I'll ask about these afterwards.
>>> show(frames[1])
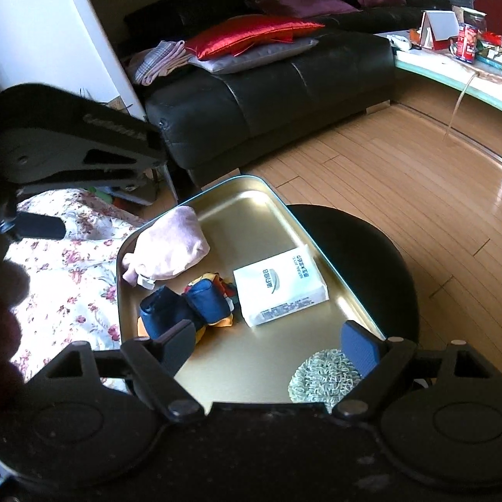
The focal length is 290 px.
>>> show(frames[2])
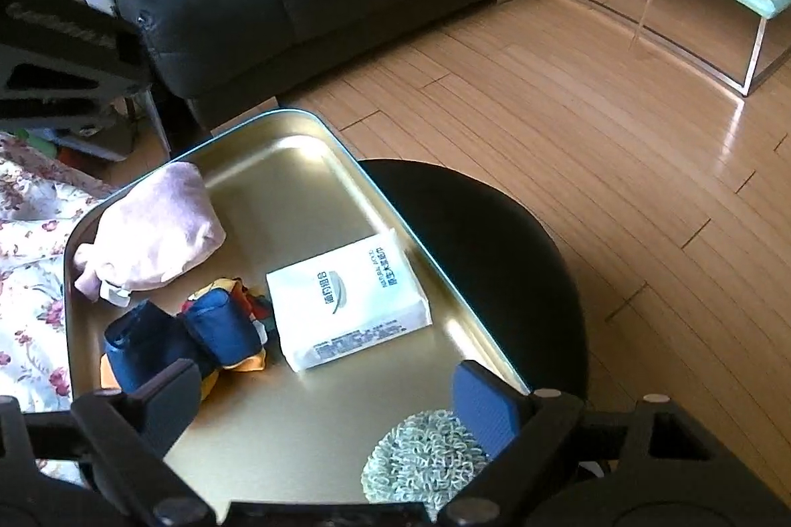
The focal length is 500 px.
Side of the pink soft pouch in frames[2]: left.
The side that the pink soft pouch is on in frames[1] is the left.
